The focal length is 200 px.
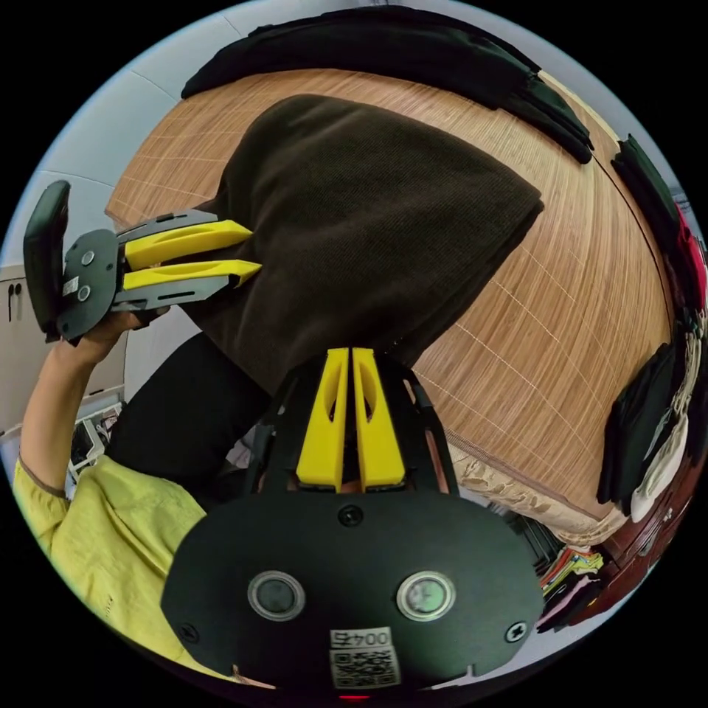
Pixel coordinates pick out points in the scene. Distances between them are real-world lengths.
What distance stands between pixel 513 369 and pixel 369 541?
25.5 cm

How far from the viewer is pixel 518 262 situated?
0.186m

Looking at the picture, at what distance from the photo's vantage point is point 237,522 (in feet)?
0.133

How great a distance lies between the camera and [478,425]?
220 millimetres

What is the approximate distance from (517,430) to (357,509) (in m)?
0.278

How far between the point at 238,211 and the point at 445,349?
26.6cm

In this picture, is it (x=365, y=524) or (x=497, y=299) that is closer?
(x=365, y=524)

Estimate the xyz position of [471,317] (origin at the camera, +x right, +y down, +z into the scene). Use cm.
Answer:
(13.0, -4.7, 20.5)

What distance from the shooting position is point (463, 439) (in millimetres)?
225

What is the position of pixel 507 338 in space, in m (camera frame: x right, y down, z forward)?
(0.181, -0.025, 0.203)

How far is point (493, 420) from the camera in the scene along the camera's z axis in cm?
21.7

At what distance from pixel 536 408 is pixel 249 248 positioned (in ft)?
1.279

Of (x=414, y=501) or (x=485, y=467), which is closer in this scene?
(x=414, y=501)

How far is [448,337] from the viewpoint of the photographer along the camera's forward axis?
0.702 feet

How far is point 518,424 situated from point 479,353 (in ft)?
0.388

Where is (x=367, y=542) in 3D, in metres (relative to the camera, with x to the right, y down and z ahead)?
(0.003, 0.045, 0.039)

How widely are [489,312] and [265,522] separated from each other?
0.259 metres

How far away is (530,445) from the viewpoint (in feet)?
0.702

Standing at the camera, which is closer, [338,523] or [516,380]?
[338,523]

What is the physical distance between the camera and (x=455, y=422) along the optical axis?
0.733 ft

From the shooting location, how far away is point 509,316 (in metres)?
0.199
